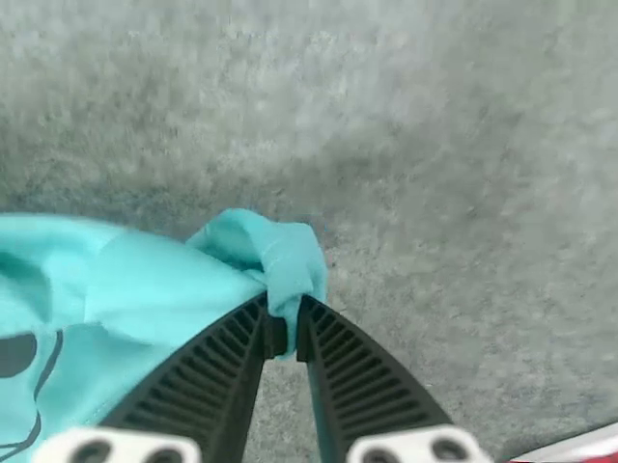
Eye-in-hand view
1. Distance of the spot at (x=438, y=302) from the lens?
25.2 centimeters.
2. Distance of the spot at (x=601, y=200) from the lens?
26.3 centimeters.
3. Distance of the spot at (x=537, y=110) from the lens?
25.1 centimeters.
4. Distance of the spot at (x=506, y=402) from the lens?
26.4 centimeters.
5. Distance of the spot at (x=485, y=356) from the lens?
25.9 centimeters.
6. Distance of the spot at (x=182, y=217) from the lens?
22.7 centimeters.
